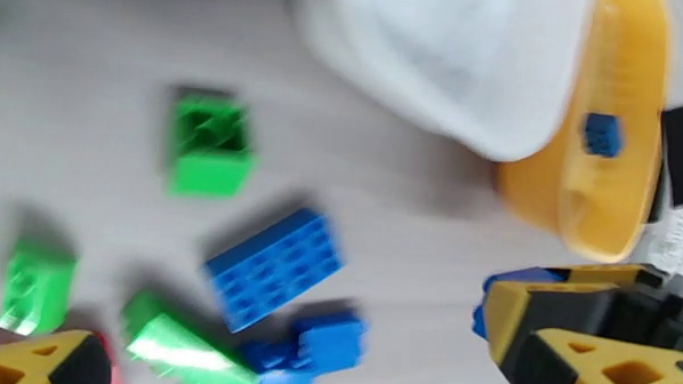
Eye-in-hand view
Two claims: the green brick near [162, 341] is to the left of the small blue brick near [271, 269], or the green brick near [162, 341] is to the right of the small blue brick near [271, 269], from the camera's view. Which direction appears in the true claim: left or right? Left
Rotate the picture 270 degrees clockwise. Does the green brick near [162, 341] end up above or below the small blue brick near [271, 269]? Below
If the robot must leave behind whichever item appears nearer the bottom of the photo, which of the small blue brick near [271, 269] or the green brick near [162, 341] does it take? The small blue brick
